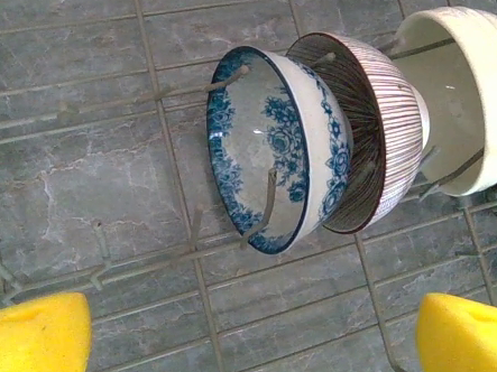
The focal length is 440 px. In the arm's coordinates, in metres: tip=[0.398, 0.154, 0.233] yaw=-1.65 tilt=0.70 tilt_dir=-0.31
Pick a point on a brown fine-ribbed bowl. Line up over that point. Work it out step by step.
Brown fine-ribbed bowl: pixel (375, 94)
Where the gripper would land: (199, 272)
Error right in the picture ≈ 0.072 m
Error up in the picture ≈ 0.083 m
Picture right, in the arm's axes = (cos(yaw), sin(yaw)) = (cos(-1.65), sin(-1.65)) = (-0.079, -0.997)
Picture up, in the arm's axes = (-sin(yaw), cos(yaw)) = (0.997, -0.079)
Move = error right · picture right + error up · picture up = 0.072 · (-0.079, -0.997) + 0.083 · (0.997, -0.079) = (0.077, -0.078) m
New position = tip + move = (0.398, 0.154) + (0.077, -0.078) = (0.475, 0.076) m
Distance to move = √(0.077² + (-0.078)²) = 0.110 m
Lined up already (within 0.02 m)? 0.110 ≥ 0.02, so no
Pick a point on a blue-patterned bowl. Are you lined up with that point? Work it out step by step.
Blue-patterned bowl: pixel (277, 119)
Where the gripper would land: (199, 272)
Error right in the picture ≈ 0.048 m
Error up in the picture ≈ 0.098 m
Picture right, in the arm's axes = (cos(yaw), sin(yaw)) = (cos(-1.65), sin(-1.65)) = (-0.079, -0.997)
Picture up, in the arm's axes = (-sin(yaw), cos(yaw)) = (0.997, -0.079)
Move = error right · picture right + error up · picture up = 0.048 · (-0.079, -0.997) + 0.098 · (0.997, -0.079) = (0.094, -0.056) m
New position = tip + move = (0.398, 0.154) + (0.094, -0.056) = (0.492, 0.098) m
Distance to move = √(0.094² + (-0.056)²) = 0.109 m
Lined up (within 0.02 m)? 0.109 ≥ 0.02, so no
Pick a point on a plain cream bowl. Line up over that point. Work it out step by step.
Plain cream bowl: pixel (487, 85)
Where the gripper would land: (199, 272)
Error right in the picture ≈ 0.133 m
Error up in the picture ≈ 0.092 m
Picture right, in the arm's axes = (cos(yaw), sin(yaw)) = (cos(-1.65), sin(-1.65)) = (-0.079, -0.997)
Picture up, in the arm's axes = (-sin(yaw), cos(yaw)) = (0.997, -0.079)
Move = error right · picture right + error up · picture up = 0.133 · (-0.079, -0.997) + 0.092 · (0.997, -0.079) = (0.081, -0.140) m
New position = tip + move = (0.398, 0.154) + (0.081, -0.140) = (0.479, 0.014) m
Distance to move = √(0.081² + (-0.140)²) = 0.162 m
Lined up already (within 0.02 m)? 0.162 ≥ 0.02, so no
